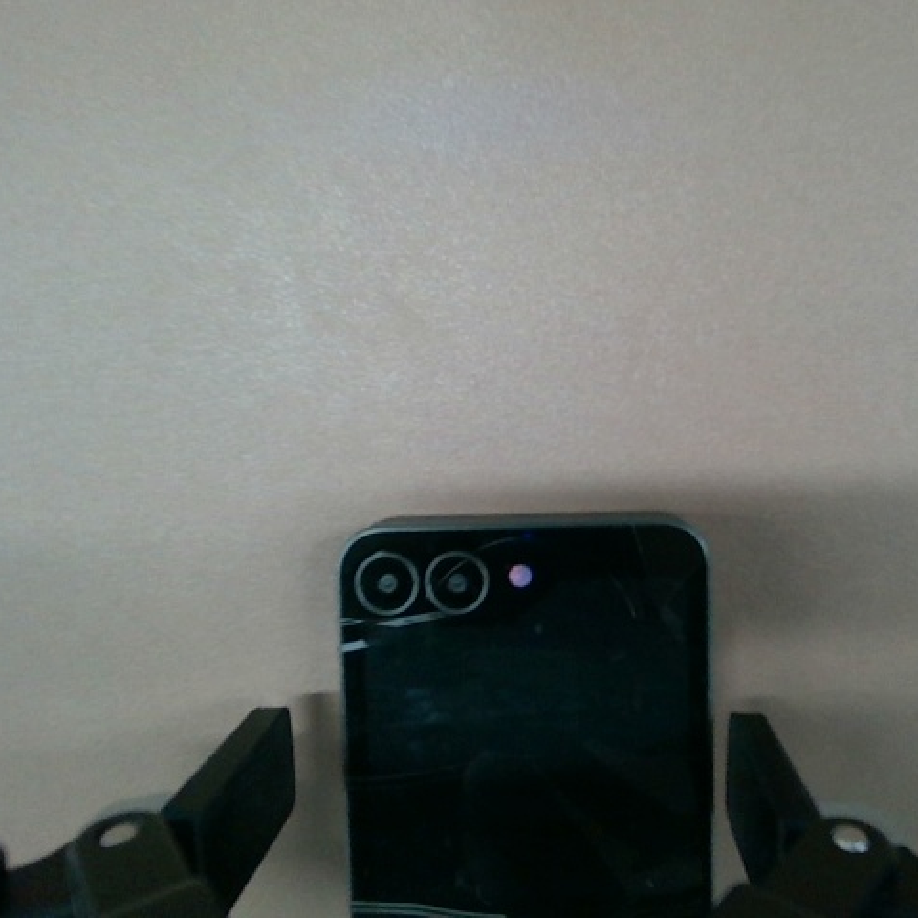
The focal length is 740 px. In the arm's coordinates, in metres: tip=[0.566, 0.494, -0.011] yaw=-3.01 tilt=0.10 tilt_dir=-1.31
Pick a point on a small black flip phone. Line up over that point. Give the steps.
Small black flip phone: pixel (524, 710)
Going straight down, the gripper lands at: (516, 731)
Error right in the image ≈ 0.004 m
Error up in the image ≈ 0.014 m
Image right, in the arm's axes = (cos(yaw), sin(yaw)) = (cos(-3.01), sin(-3.01)) = (-0.991, -0.131)
Image up, in the arm's axes = (-sin(yaw), cos(yaw)) = (0.131, -0.991)
Move = error right × image right + error up × image up = 0.004 × (-0.991, -0.131) + 0.014 × (0.131, -0.991) = (-0.002, -0.014) m
Target = tip + move = (0.566, 0.494) + (-0.002, -0.014) = (0.564, 0.480) m
Length of the move = √((-0.002)² + (-0.014)²) = 0.014 m
Already lined up (within 0.02 m)? 0.014 < 0.02, so yes
